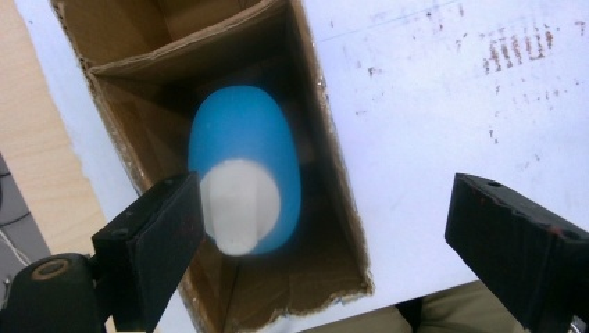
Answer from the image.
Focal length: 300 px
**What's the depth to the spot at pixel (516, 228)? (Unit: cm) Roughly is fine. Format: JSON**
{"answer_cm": 7}

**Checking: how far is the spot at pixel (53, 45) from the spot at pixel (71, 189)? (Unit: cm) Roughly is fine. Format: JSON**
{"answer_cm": 15}

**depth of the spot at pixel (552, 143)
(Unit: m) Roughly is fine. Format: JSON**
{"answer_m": 0.32}

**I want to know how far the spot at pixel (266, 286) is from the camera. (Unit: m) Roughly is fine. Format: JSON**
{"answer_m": 0.19}

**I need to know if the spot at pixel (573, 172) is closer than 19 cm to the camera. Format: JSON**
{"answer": false}

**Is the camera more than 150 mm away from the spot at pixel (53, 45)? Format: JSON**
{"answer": true}

